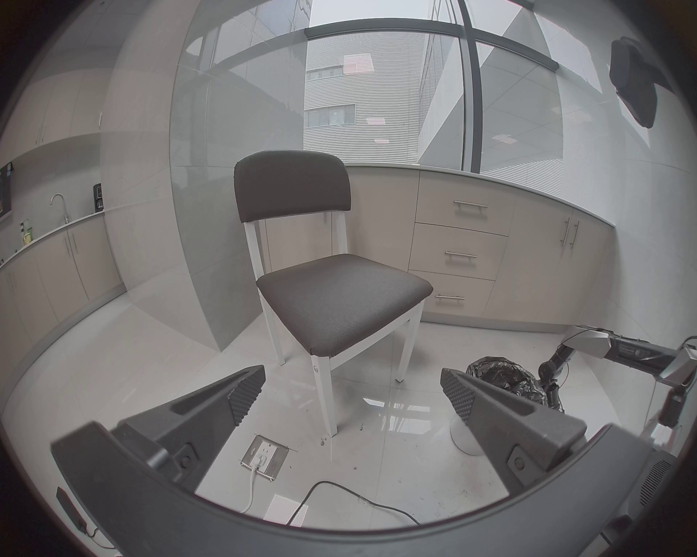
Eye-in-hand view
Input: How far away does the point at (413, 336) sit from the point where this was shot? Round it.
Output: 0.57 metres.
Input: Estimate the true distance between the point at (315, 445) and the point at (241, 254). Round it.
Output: 0.86 metres.
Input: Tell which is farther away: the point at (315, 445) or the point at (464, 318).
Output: The point at (464, 318).
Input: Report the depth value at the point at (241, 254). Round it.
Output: 0.85 metres.
